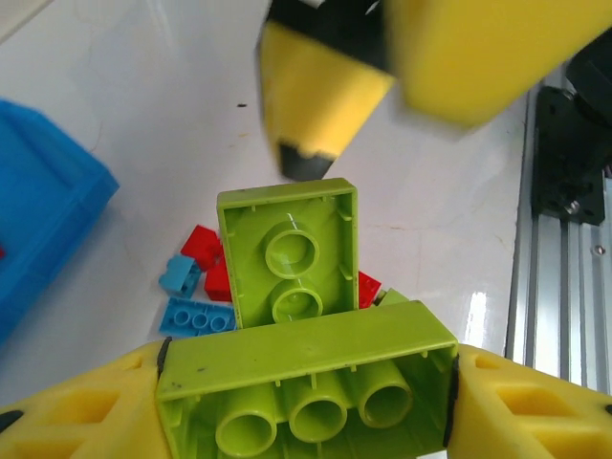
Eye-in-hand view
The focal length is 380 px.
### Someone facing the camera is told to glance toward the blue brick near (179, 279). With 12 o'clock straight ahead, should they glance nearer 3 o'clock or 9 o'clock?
3 o'clock

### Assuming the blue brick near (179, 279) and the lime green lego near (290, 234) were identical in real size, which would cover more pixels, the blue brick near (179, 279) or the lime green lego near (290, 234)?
the lime green lego

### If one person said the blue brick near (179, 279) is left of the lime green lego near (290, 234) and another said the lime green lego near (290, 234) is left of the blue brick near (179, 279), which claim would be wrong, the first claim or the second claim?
the second claim

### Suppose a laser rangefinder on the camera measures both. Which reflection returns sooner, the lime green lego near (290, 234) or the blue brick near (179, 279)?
the lime green lego

